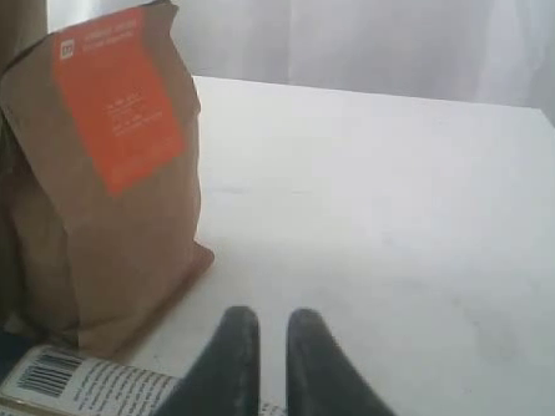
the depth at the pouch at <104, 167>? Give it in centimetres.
Depth: 31.2 cm.
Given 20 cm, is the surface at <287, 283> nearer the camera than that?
No
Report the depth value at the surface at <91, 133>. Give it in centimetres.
Its depth is about 30.5 cm.
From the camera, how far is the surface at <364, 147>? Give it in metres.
That's 0.619 m.
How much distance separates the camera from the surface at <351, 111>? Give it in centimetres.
Roughly 69.6 cm.
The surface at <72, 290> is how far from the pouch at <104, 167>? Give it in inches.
2.6 in
